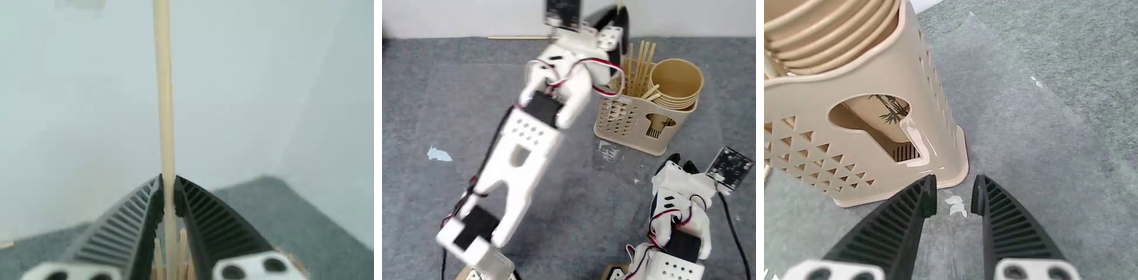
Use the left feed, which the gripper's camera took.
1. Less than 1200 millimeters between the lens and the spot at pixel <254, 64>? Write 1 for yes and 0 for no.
1
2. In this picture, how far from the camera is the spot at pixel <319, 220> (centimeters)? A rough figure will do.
About 62 centimeters.
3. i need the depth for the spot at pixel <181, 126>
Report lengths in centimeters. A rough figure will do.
It's roughly 47 centimeters from the lens.
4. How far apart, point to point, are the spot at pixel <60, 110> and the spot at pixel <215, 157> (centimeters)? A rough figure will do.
I get 32 centimeters.
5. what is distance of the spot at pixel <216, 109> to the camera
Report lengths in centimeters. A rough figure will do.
50 centimeters or so.
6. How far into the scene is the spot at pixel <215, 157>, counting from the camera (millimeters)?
Maybe 563 millimeters.
